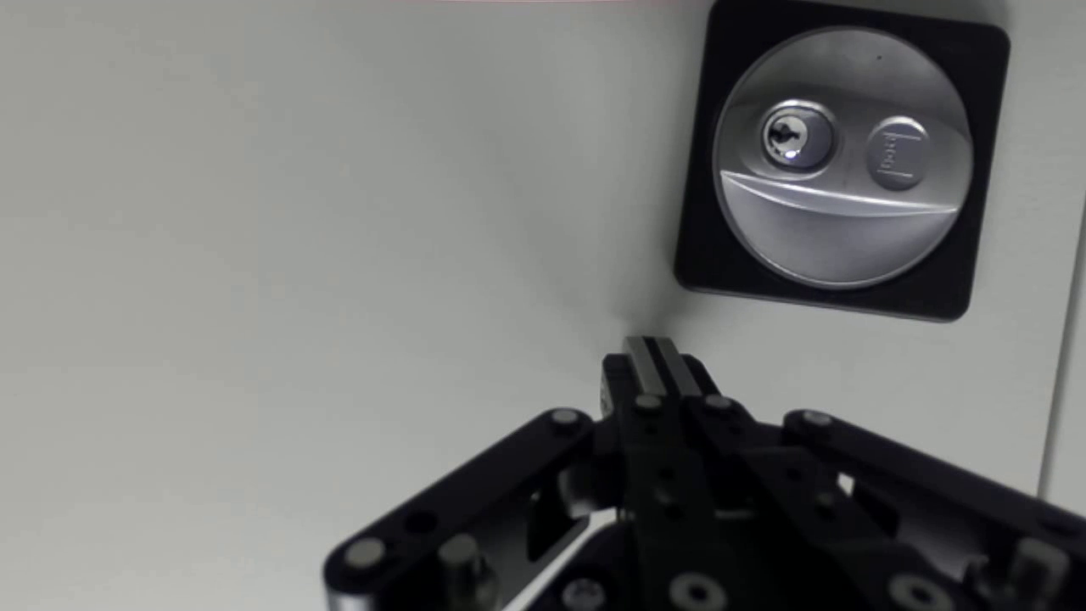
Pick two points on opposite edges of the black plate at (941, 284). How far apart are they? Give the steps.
Real span ≈ 8.8 cm
Edges: (693, 136), (989, 177)
Span in pixels = √((989 - 693)² + (177 - 136)²) = 299 px
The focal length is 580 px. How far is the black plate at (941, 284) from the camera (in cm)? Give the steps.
Depth = focal length · real span / span in pixels = 580 · 8.8 / 299 = 17.1 cm
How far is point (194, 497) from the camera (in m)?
0.197
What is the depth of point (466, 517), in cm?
9.2
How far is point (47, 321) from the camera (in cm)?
18.7
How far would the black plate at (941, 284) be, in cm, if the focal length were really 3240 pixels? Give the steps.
Depth = focal length · real span / span in pixels = 3240 · 8.8 / 299 = 95.4 cm
